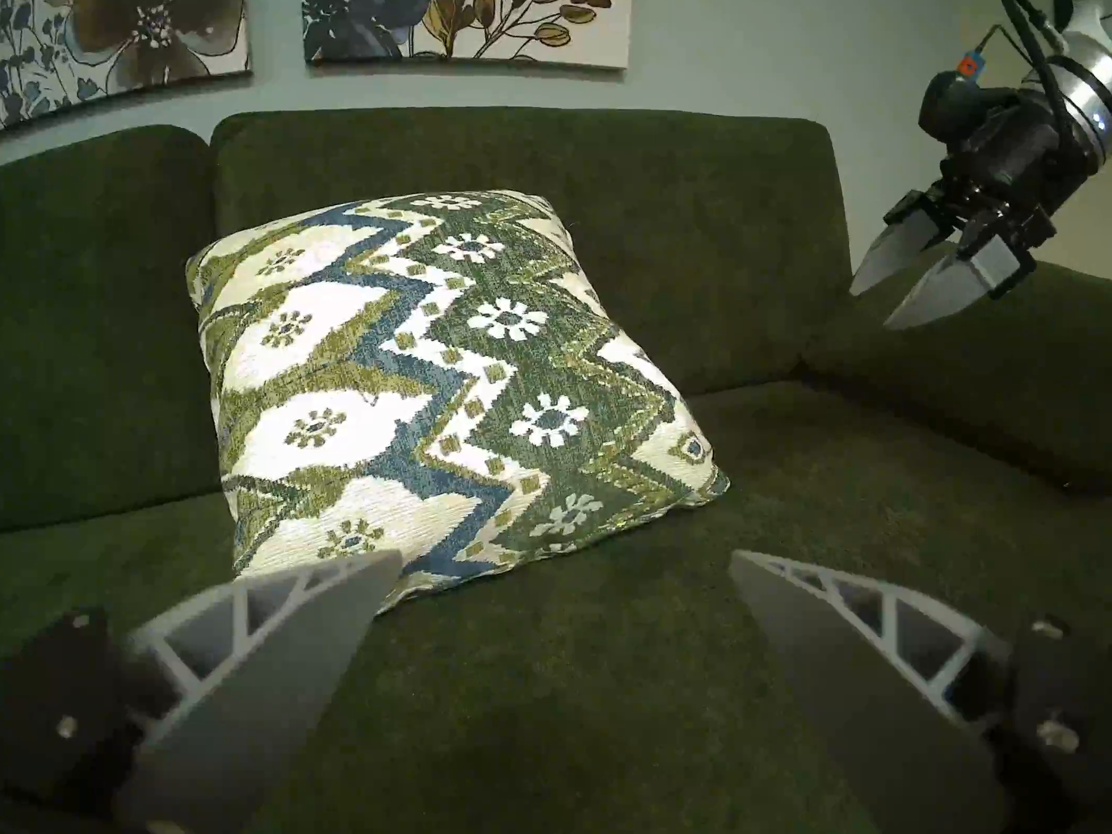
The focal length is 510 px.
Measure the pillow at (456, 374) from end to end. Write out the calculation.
Real size ~ 32.7 cm
Endpoints: (219, 449), (616, 325)
Apparent size = sqrt((616 - 219)**2 + (449 - 325)**2) = 416 px
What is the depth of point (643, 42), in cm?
97.3
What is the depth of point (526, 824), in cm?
25.5
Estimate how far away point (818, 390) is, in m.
0.777
